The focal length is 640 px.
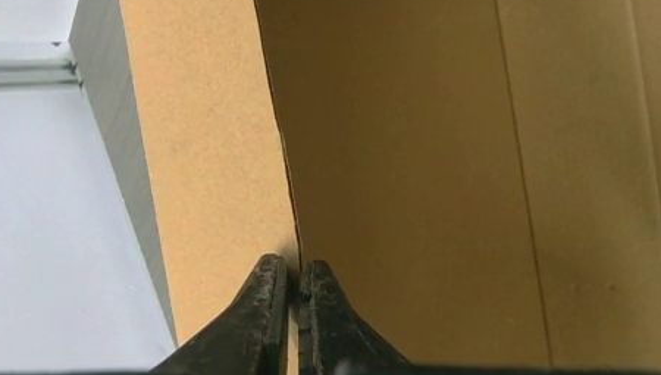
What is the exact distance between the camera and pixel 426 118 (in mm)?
262

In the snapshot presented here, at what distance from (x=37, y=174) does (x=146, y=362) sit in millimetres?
272

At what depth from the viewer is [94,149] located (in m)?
0.833

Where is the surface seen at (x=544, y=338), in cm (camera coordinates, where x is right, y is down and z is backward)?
(9.7, 6.9, -29.2)

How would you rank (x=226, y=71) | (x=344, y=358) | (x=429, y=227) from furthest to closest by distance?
(x=429, y=227), (x=226, y=71), (x=344, y=358)

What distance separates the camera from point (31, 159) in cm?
78.2

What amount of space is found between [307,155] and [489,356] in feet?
0.395

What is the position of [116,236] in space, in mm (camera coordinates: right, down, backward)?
(-270, 61, -788)

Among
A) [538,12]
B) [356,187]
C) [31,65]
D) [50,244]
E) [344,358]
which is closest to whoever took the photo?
[344,358]

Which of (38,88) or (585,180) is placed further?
(38,88)

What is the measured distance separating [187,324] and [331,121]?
0.301 feet

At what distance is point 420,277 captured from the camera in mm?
251

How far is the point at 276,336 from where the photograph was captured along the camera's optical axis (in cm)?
9.5

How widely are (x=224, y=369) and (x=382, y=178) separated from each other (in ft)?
0.558

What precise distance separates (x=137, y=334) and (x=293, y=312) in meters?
0.686

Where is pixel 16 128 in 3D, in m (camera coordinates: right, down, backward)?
(-0.403, -0.075, -0.795)

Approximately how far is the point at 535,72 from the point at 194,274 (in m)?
0.182

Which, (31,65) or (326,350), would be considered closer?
(326,350)

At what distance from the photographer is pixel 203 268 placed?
0.172 meters

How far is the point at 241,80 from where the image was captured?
0.482ft

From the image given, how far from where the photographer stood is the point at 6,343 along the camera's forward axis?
66.0 centimetres

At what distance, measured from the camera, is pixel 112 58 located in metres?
0.676

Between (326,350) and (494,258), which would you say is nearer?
(326,350)
